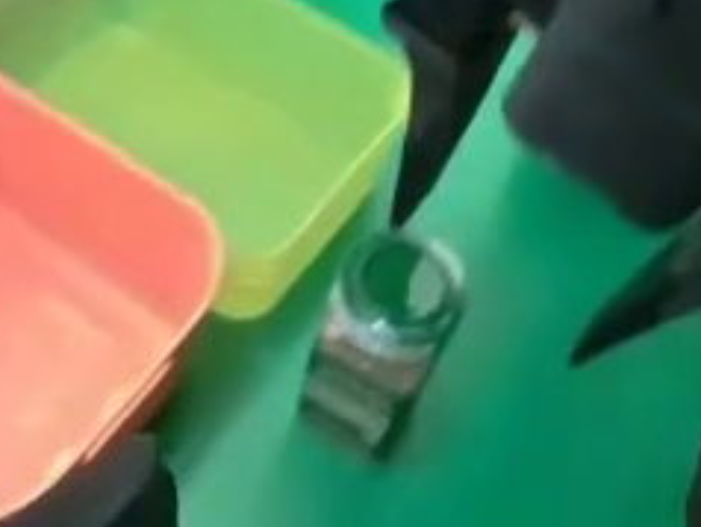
real distance the yellow-green tray at (278, 51) to the small jar at (384, 337) (m)	0.187
the small jar at (384, 337) grasp width (m)	0.042
deeper of the small jar at (384, 337) and the yellow-green tray at (278, 51)	yellow-green tray
